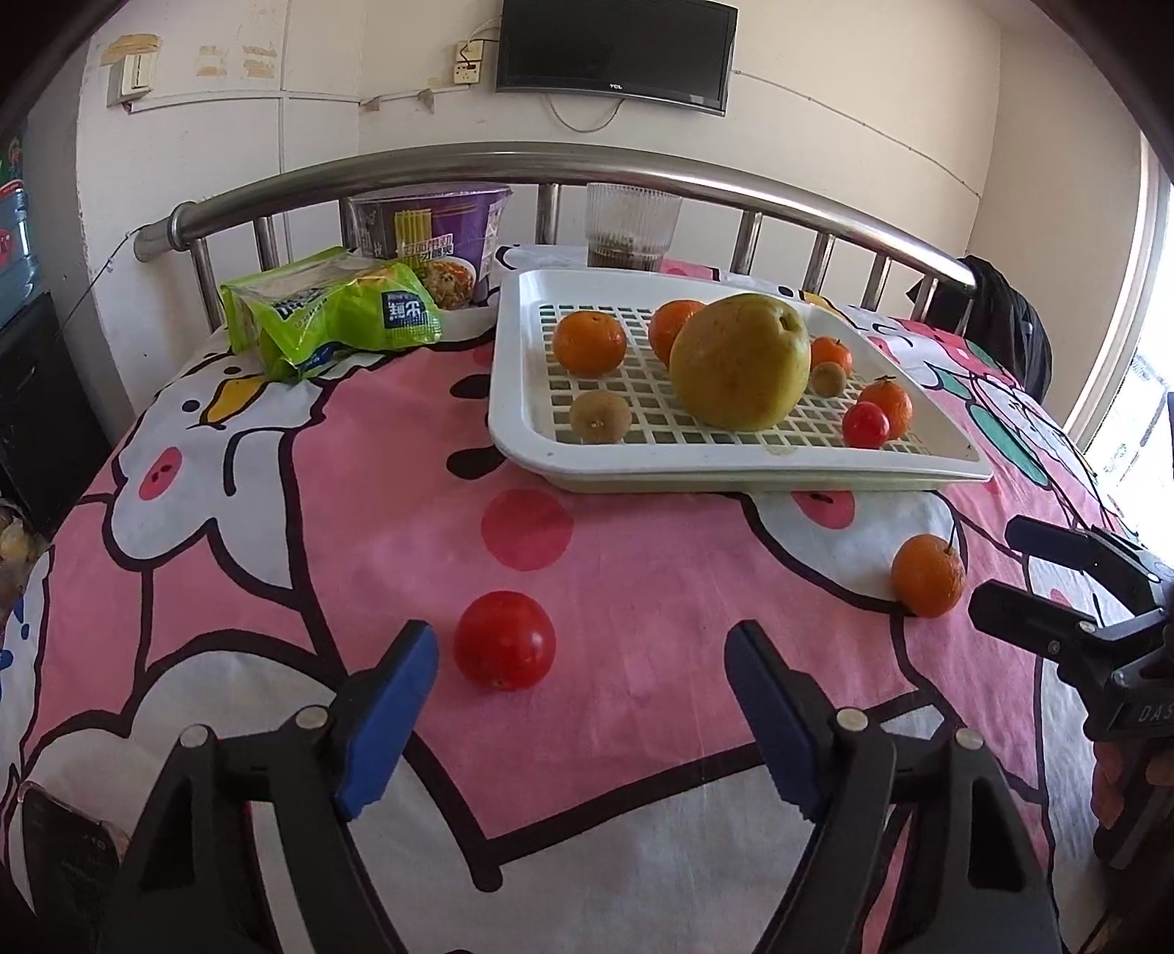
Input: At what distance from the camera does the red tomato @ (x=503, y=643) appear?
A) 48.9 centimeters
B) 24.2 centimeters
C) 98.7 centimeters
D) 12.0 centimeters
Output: D
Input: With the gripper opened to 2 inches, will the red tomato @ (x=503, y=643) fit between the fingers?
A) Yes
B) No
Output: A
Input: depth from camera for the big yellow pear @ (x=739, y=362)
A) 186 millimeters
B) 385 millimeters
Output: A
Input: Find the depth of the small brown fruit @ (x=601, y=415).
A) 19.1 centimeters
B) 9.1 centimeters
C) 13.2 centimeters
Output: A
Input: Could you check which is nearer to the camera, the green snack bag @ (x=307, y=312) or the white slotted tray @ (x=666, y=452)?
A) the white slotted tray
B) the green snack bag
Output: A
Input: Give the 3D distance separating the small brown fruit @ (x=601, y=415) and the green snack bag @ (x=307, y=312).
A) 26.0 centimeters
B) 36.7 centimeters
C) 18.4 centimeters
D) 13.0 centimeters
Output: C
